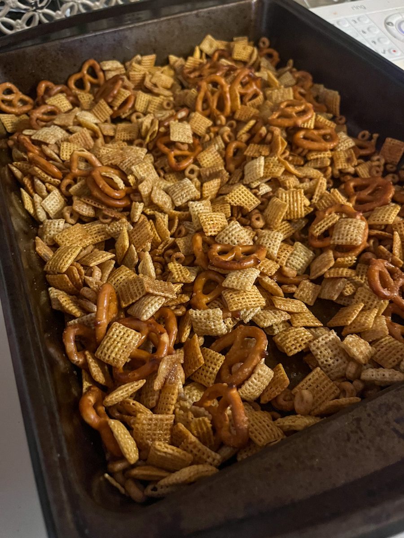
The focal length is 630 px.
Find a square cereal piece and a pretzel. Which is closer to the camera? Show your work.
Square cereal piece: pixel (330, 354), depth ~ 31.7 cm
Pretzel: pixel (98, 418), depth ~ 28.4 cm
Depths: 28.4 < 31.7
Answer: pretzel
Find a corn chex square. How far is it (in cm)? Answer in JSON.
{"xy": [117, 344], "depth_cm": 30.1}
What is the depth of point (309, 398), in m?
0.297
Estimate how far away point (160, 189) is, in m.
0.371
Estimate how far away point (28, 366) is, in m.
0.270
